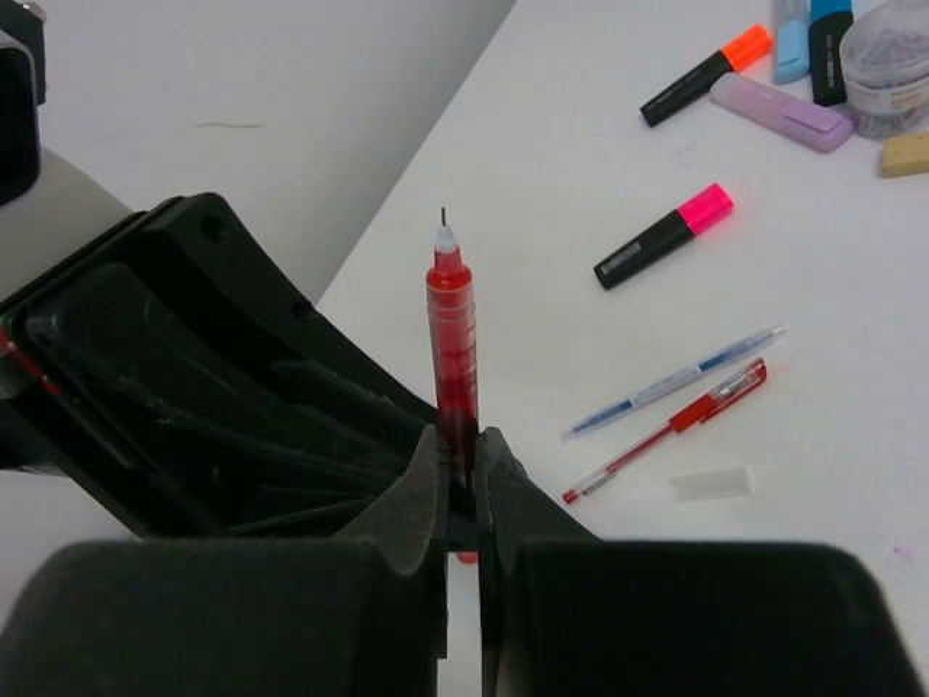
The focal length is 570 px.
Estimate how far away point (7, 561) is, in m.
0.631
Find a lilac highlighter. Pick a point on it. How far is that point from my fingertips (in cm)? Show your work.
Where the fingertips would meet: at (464, 442), depth ≈ 14.9 cm
Lilac highlighter: at (810, 124), depth ≈ 37.5 cm
Ahead = object depth - fingertip depth = 37.5 - 14.9 = 22.6 cm
Right of the fingertips ≈ 22.7 cm
Down from the fingertips ≈ -17.5 cm
Distance = √(ahead² + right² + down²) = √(22.6² + 22.7² + (-17.5)²) = 36.5 cm
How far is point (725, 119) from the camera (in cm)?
43.9
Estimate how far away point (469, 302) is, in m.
0.114
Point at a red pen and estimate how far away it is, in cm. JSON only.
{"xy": [450, 286], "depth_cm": 11.0}
